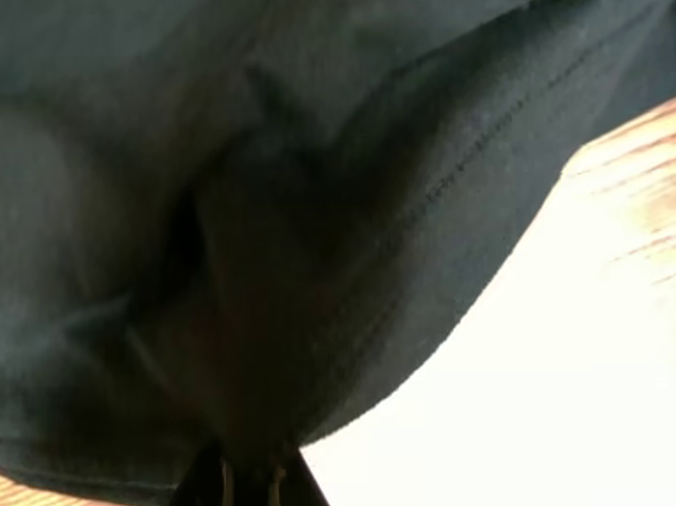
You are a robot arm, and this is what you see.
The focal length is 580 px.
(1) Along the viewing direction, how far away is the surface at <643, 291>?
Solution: about 0.253 metres
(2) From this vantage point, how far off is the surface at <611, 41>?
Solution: about 0.213 metres
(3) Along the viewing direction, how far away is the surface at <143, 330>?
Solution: about 0.222 metres
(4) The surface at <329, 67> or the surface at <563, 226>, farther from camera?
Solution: the surface at <563, 226>
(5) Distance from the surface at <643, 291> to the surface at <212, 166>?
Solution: about 0.182 metres
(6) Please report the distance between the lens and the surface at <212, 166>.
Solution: about 0.218 metres
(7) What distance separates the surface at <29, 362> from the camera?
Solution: about 0.223 metres
